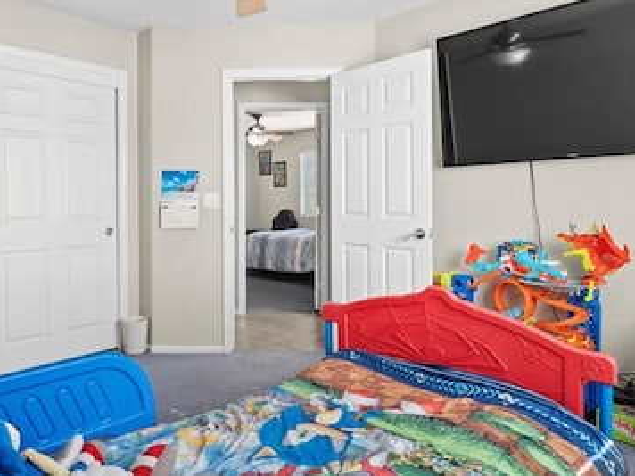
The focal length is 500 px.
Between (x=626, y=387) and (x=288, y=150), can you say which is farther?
(x=288, y=150)

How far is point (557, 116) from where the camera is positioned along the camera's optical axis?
9.43ft

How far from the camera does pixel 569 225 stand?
2.93 metres

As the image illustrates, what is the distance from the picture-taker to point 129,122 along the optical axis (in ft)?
12.1

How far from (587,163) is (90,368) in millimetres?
2652

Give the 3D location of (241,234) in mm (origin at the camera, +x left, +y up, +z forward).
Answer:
(738, 40, 4695)

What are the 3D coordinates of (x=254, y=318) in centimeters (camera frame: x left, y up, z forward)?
(64, -77, 491)

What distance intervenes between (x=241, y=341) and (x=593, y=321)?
2.44 meters

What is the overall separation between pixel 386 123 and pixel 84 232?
2266 millimetres

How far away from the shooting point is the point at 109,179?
3.64 m

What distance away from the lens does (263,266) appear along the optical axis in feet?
23.2

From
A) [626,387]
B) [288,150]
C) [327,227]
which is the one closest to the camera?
[626,387]

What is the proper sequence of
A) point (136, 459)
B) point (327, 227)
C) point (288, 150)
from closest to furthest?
1. point (136, 459)
2. point (327, 227)
3. point (288, 150)

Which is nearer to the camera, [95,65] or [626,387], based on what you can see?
[626,387]

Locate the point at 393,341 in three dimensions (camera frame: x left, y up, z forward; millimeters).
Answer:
(-289, -413, 2126)

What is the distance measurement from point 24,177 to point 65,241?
0.53 m

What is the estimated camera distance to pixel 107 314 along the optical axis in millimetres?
3686

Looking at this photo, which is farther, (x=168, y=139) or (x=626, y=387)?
(x=168, y=139)

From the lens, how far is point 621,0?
2.64m

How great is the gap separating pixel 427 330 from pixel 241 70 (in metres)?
2.47

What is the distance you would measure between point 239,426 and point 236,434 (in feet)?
0.13

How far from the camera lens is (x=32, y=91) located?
3143 millimetres

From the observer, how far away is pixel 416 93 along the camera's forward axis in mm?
3179
